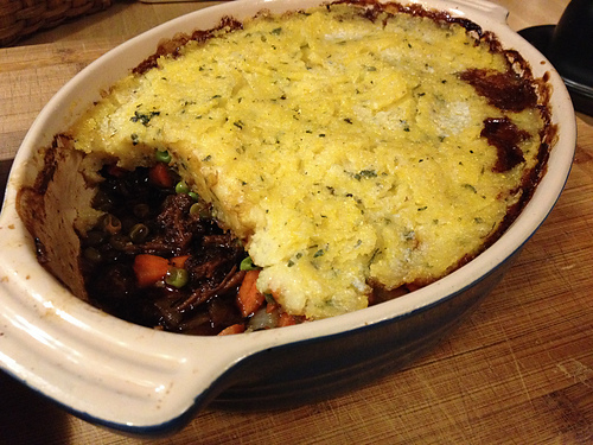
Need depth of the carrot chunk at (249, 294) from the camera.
The camera is 33.1 cm from the carrot chunk at (249, 294).
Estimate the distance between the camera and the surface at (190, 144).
Estimated at 35.0 cm.
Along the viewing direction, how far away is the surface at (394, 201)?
About 33.0 cm.
